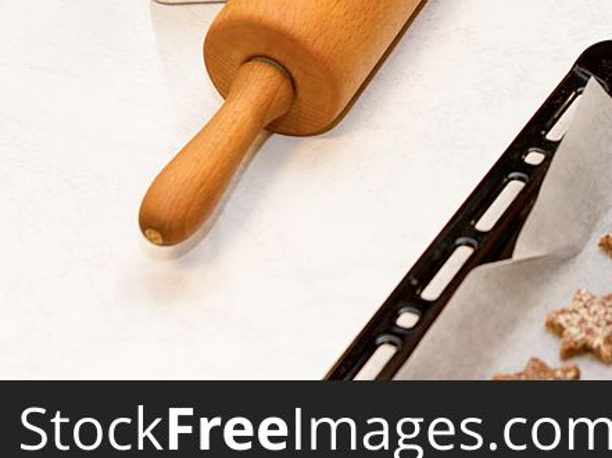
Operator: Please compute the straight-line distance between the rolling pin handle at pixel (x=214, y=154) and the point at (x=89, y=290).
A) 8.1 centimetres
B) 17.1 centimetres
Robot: A) 8.1 centimetres
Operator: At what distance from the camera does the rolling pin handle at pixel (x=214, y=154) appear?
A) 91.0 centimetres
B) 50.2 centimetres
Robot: A) 91.0 centimetres
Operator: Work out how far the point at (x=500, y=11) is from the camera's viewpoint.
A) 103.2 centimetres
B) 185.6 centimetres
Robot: A) 103.2 centimetres
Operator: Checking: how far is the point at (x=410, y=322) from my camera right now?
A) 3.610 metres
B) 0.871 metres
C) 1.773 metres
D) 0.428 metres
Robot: B) 0.871 metres
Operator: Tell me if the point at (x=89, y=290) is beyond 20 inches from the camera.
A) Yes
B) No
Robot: A) Yes
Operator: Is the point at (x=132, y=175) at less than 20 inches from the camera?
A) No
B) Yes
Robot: A) No
